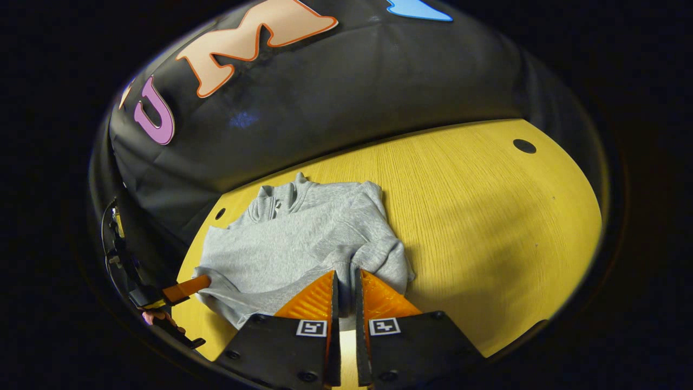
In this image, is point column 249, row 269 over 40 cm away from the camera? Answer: No.
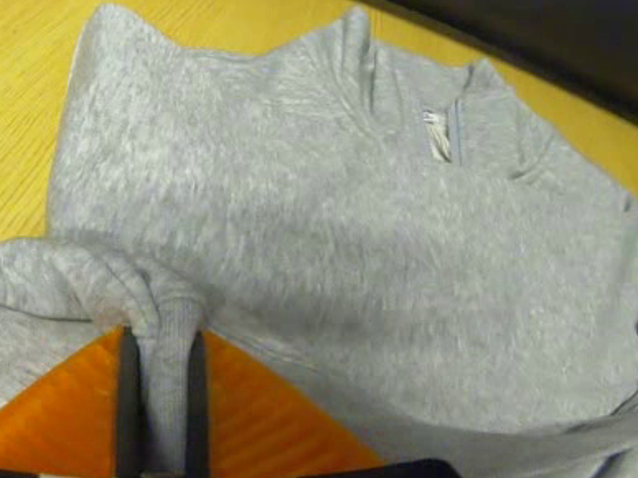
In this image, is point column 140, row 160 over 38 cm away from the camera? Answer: No.
